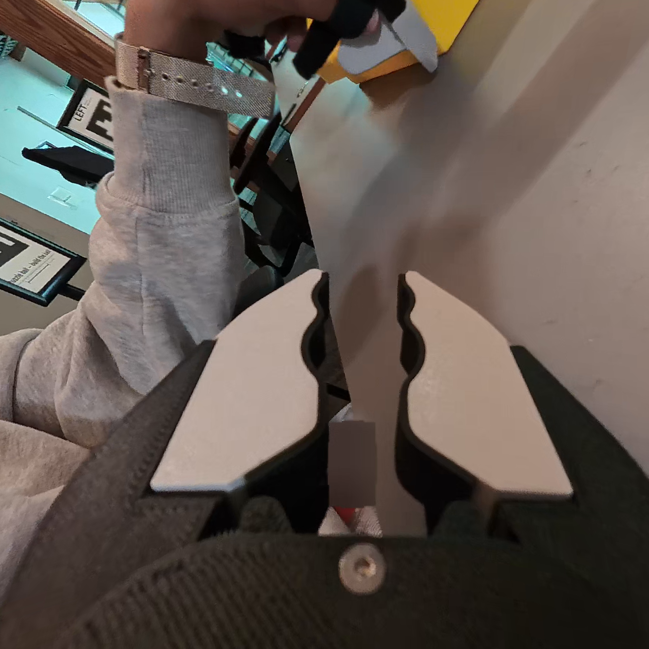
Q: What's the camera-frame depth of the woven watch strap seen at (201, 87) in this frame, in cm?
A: 23.6 cm.
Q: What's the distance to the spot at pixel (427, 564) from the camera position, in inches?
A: Maybe 2.1 in.
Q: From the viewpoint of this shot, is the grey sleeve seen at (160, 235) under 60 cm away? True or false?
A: True.
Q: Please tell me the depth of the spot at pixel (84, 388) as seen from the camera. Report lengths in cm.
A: It's roughly 33.1 cm from the lens.
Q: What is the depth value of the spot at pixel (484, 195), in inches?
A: Depth: 7.4 in.
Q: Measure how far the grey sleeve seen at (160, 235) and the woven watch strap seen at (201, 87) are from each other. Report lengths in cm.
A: I get 9.9 cm.
